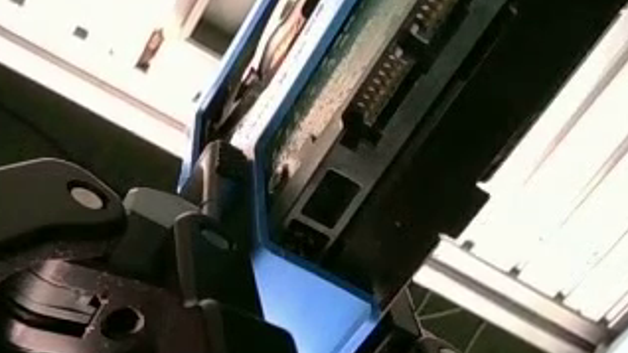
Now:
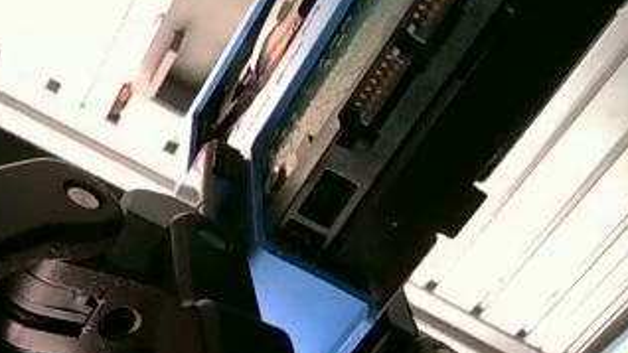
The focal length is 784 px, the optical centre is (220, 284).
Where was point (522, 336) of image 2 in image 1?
[560, 299]
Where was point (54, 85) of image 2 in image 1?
[81, 33]
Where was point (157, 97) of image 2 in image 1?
[191, 39]
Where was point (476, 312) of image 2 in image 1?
[514, 273]
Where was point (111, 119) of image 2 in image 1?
[140, 68]
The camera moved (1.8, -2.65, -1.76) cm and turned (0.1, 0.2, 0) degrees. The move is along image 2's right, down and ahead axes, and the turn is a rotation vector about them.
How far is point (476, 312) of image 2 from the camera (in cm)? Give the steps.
In image 1: (514, 273)
Lens distortion: small
Corrected for the turn = (514, 273) rotated by (-0.1, -0.2, 0) degrees = (511, 274)
Shift in y = 274 - 312 = -38 px
Pixels from centre = 274 - 284 = -10 px
Depth = (focal length * move down - pixels from centre * move ahead) / shift = (784 * (-2.65) - (-10) * (-1.76)) / (-38) = (-2077.6 - 17.6) / (-38) = -2095.2 / (-38) = 55.1 cm
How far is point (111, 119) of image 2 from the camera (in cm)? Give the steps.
In image 1: (140, 68)
Lens distortion: small
Corrected for the turn = (140, 68) rotated by (-0.1, -0.2, 0) degrees = (137, 69)
Shift in y = 69 - 119 = -50 px
Pixels from centre = 69 - 284 = -215 px
Depth = (focal length * move down - pixels from centre * move ahead) / shift = (784 * (-2.65) - (-215) * (-1.76)) / (-50) = (-2077.6 - 378.4) / (-50) = -2456 / (-50) = 49.1 cm
